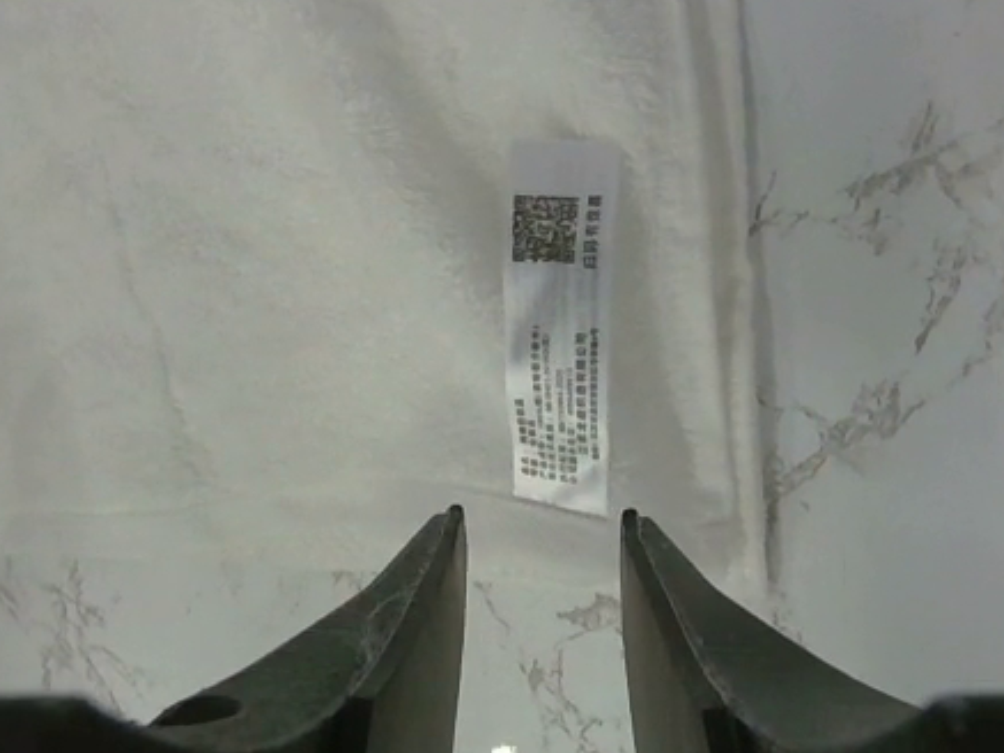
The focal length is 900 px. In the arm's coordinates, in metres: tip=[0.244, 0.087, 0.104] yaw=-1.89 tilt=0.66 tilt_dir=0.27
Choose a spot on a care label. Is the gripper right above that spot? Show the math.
Care label: pixel (564, 182)
Spot straight below the gripper: (688, 380)
Error right in the image ~ -0.022 m
Error up in the image ~ 0.051 m
Image right, in the arm's axes = (cos(yaw), sin(yaw)) = (cos(-1.89), sin(-1.89)) = (-0.314, -0.949)
Image up, in the arm's axes = (-sin(yaw), cos(yaw)) = (0.949, -0.314)
Move = error right * image right + error up * image up = -0.022 * (-0.314, -0.949) + 0.051 * (0.949, -0.314) = (0.055, 0.005) m
Goal = tip + move = (0.244, 0.087) + (0.055, 0.005) = (0.299, 0.092) m
Distance to move = sqrt(0.055**2 + 0.005**2) = 0.055 m
Lined up (within 0.02 m)? 0.055 >= 0.02, so no
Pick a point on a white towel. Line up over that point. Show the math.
White towel: pixel (171, 120)
Spot straight below the gripper: (688, 380)
Error right in the image ~ -0.157 m
Error up in the image ~ 0.063 m
Image right, in the arm's axes = (cos(yaw), sin(yaw)) = (cos(-1.89), sin(-1.89)) = (-0.314, -0.949)
Image up, in the arm's axes = (-sin(yaw), cos(yaw)) = (0.949, -0.314)
Move = error right * image right + error up * image up = -0.157 * (-0.314, -0.949) + 0.063 * (0.949, -0.314) = (0.109, 0.129) m
Goal = tip + move = (0.244, 0.087) + (0.109, 0.129) = (0.353, 0.216) m
Distance to move = sqrt(0.109**2 + 0.129**2) = 0.169 m
Lined up before moving (within 0.02 m)? 0.169 >= 0.02, so no
